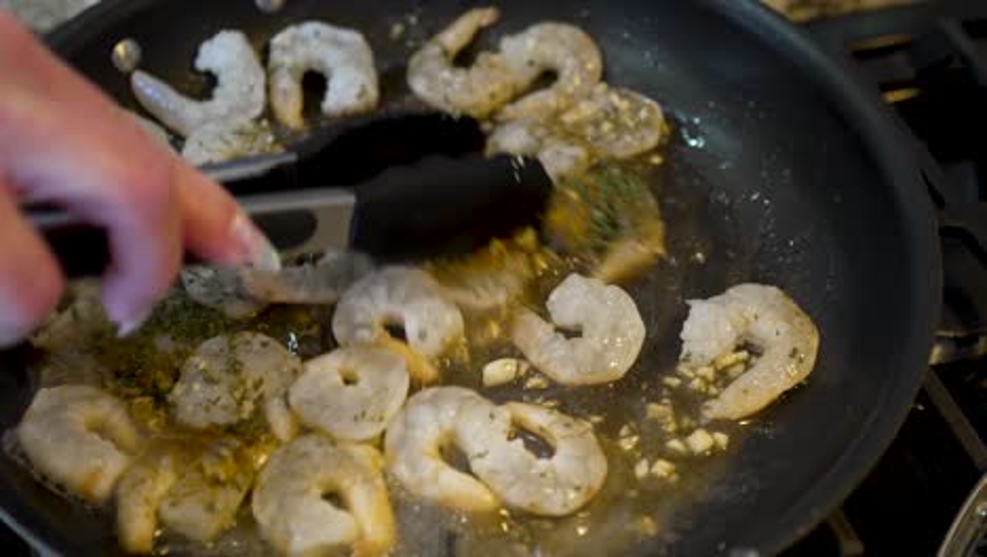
The estimated width of the shrimp at (762,334) is 43mm.
The tongs has a width of 41mm.
The estimated depth of the shrimp at (762,334) from the camera is 525mm.
The straight-line distance between the tongs at (361,195) and the shrimp at (762,334) is 132mm.
